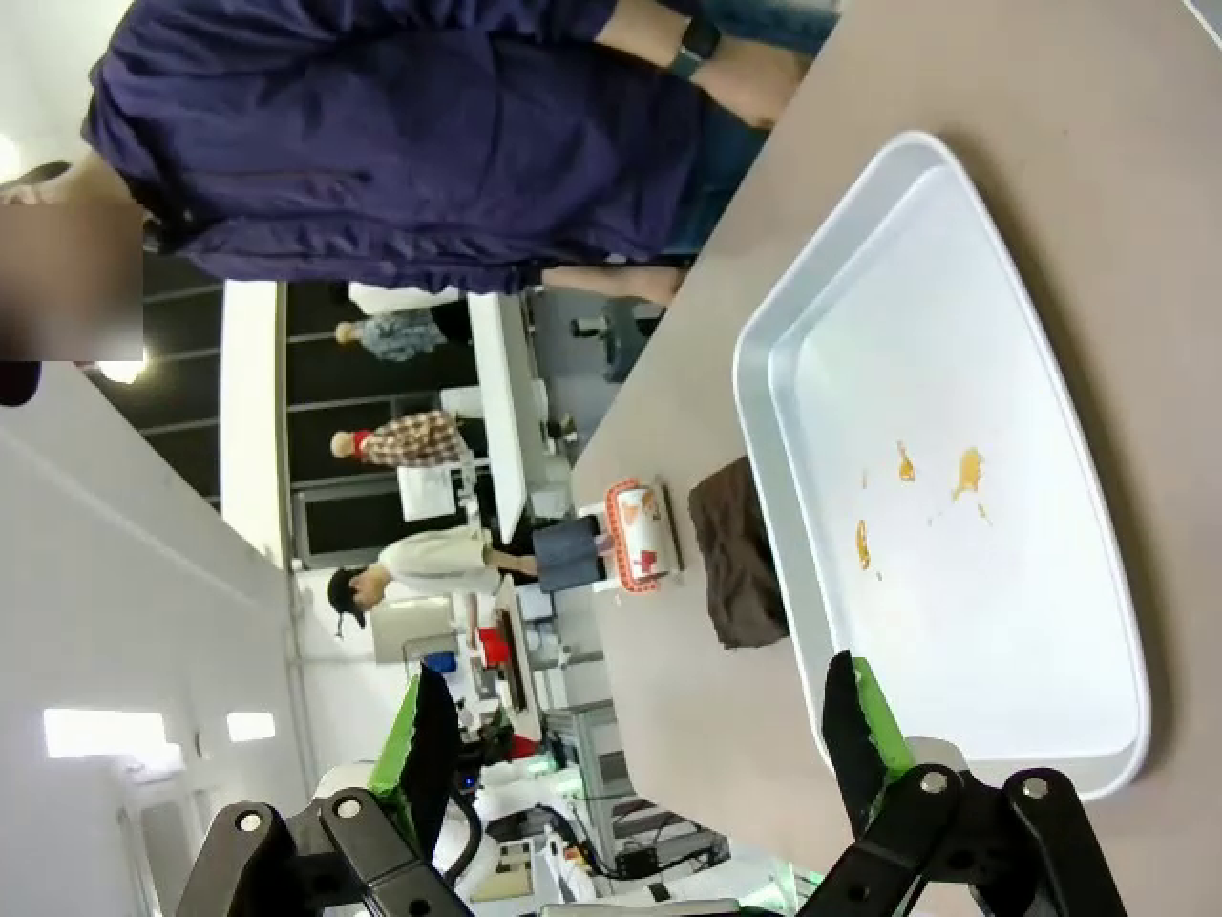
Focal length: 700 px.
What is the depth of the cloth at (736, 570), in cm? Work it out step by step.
Physical size ≈ 16.7 cm
Endpoints: (715, 475), (754, 646)
Size in the image = √((754 - 715)² + (646 - 475)²) = 175 px
Distance from the camera = focal length · physical size / size in the image = 700 · 16.7 / 175 = 66.8 cm
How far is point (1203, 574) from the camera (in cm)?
21.1
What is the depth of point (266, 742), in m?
3.796
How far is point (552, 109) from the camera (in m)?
0.596
